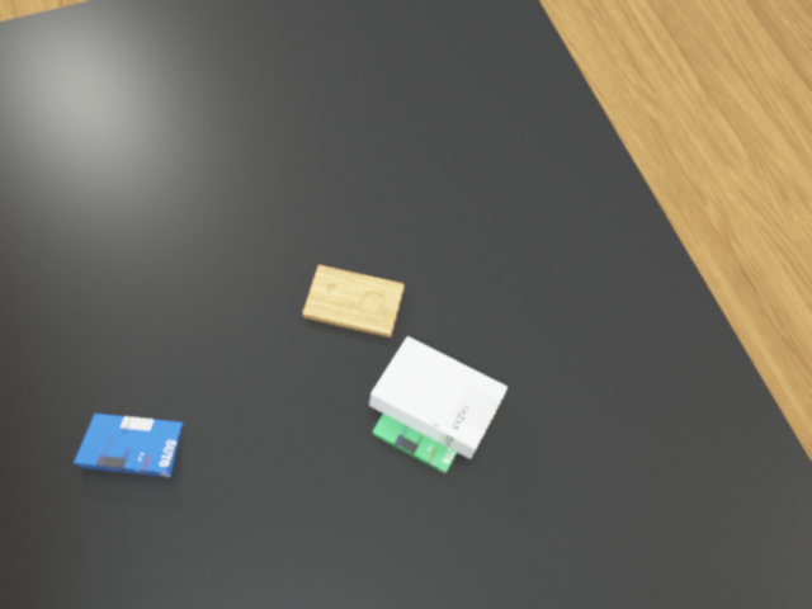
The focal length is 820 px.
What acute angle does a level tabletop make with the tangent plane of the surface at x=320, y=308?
1 degree

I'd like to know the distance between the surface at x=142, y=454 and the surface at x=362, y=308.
29.2 cm

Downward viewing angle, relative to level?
64 degrees

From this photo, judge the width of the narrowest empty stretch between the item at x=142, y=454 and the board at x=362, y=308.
18.2 cm

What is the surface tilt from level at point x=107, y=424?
18 degrees

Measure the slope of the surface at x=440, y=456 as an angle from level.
0 degrees

